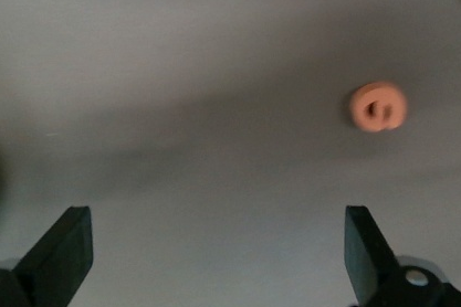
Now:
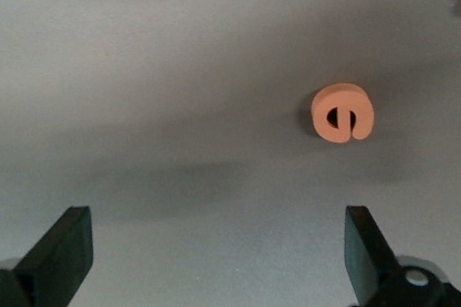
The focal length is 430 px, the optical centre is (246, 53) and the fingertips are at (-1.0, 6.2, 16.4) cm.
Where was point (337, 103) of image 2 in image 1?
[374, 99]
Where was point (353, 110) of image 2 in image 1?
[387, 105]
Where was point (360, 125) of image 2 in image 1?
[393, 117]
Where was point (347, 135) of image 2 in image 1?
[382, 125]
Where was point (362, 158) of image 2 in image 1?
[392, 145]
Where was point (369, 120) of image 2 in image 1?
[401, 113]
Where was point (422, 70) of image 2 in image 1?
[443, 72]
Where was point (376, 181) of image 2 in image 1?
[403, 165]
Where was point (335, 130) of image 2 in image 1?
[372, 121]
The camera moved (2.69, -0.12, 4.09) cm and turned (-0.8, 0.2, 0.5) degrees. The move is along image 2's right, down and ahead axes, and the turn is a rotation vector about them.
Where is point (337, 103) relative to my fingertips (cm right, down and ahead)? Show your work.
Match in image 1: (374, 99)
Lens distortion: small
Without the rotation = (374, 99) rotated by (0.8, -0.2, -0.5) degrees = (373, 92)
Disparity in x = 373 - 337 = 36 px
Pixels from centre = 373 - 246 = 127 px
Depth = (focal length * move right - pixels from centre * move ahead) / disparity = (430 * 2.69 - 127 * 4.09) / 36 = (1156.7 - 519.43) / 36 = 637.27 / 36 = 17.7 cm
Right of the camera = (x - centre x) * depth / focal length = (337 - 246) * 17.7 / 430 = 3.7 cm
Down from the camera = (y - centre y) * depth / focal length = (103 - 53) * 17.7 / 430 = 2.1 cm
From the fingertips = (right, down, depth) - fingertips = (3.7, 2.1, 17.7) - (-1.0, 6.2, 16.4) = (4.7, -4.1, 1.3) cm
Would closing now pinch that exact spot? no
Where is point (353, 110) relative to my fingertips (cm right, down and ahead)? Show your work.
Match in image 1: (387, 105)
Lens distortion: small
Without the rotation = (387, 105) rotated by (0.8, -0.2, -0.5) degrees = (386, 98)
Disparity in x = 386 - 353 = 33 px
Pixels from centre = 386 - 246 = 140 px
Depth = (focal length * move right - pixels from centre * move ahead) / disparity = (430 * 2.69 - 140 * 4.09) / 33 = (1156.7 - 572.6) / 33 = 584.1 / 33 = 17.7 cm
Right of the camera = (x - centre x) * depth / focal length = (353 - 246) * 17.7 / 430 = 4.4 cm
Down from the camera = (y - centre y) * depth / focal length = (110 - 53) * 17.7 / 430 = 2.3 cm
From the fingertips = (right, down, depth) - fingertips = (4.4, 2.3, 17.7) - (-1.0, 6.2, 16.4) = (5.4, -3.9, 1.3) cm
Would closing now pinch that exact spot? no
